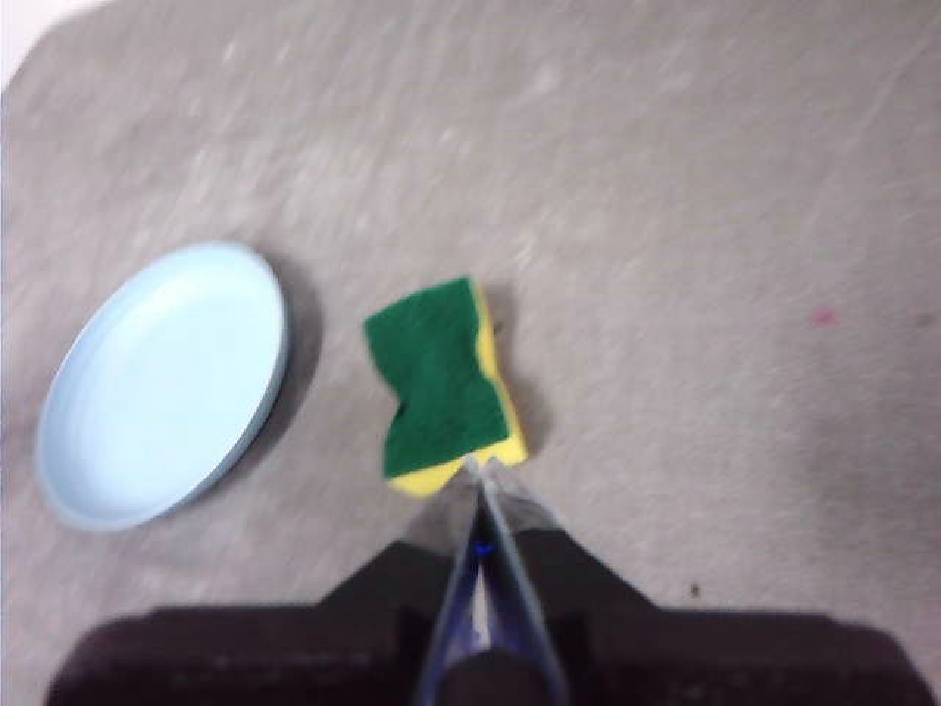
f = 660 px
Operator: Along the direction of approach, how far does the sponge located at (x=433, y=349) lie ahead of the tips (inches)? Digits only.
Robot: 8.3
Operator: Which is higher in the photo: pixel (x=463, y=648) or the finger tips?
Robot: the finger tips
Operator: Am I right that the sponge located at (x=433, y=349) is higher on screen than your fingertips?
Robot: yes
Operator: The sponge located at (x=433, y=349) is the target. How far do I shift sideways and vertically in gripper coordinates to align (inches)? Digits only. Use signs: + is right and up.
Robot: (-1.0, -1.9)
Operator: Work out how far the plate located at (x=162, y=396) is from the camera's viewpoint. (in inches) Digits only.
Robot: 17.7
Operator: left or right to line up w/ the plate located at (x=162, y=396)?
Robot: left
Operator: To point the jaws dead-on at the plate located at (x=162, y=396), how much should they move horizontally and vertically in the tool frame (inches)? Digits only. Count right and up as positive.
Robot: (-8.5, -4.7)
